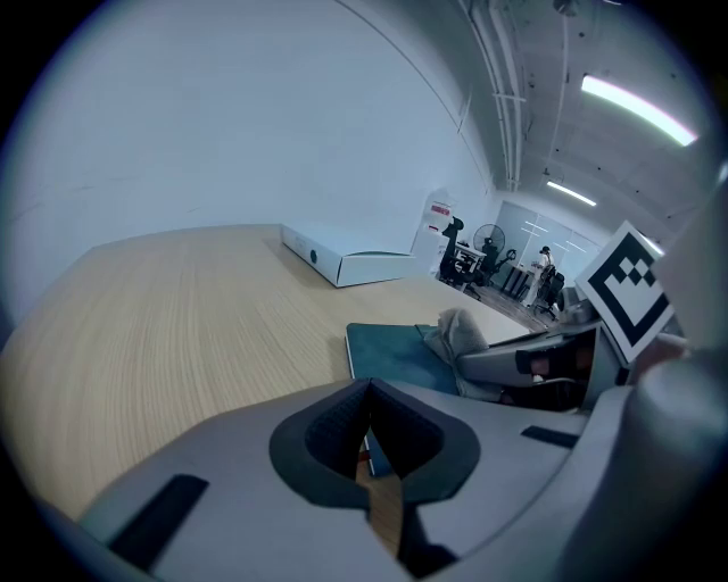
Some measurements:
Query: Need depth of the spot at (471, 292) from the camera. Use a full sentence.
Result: Looking through the camera, the spot at (471, 292) is about 272.3 cm away.
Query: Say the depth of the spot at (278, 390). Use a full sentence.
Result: The estimated depth of the spot at (278, 390) from the camera is 12.2 cm.
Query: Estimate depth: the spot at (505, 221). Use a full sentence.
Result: The estimated depth of the spot at (505, 221) from the camera is 345.5 cm.
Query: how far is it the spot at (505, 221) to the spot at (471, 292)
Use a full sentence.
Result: The actual distance between the spot at (505, 221) and the spot at (471, 292) is close to 257.6 cm.
